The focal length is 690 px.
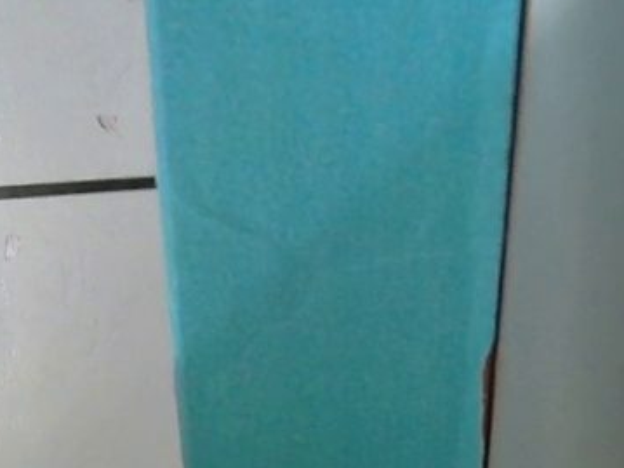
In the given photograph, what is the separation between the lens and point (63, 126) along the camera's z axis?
0.657 feet

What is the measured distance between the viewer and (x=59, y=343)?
0.693 feet

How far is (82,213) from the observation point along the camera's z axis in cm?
20.5

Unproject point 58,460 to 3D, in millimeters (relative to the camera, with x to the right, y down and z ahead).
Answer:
(-82, 73, 218)

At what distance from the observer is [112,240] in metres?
0.21

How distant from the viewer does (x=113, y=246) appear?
207 mm

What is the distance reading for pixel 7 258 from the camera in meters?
0.21

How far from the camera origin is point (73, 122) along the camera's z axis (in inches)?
7.88

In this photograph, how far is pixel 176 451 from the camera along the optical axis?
21.8cm

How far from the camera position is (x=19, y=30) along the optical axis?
0.640 ft
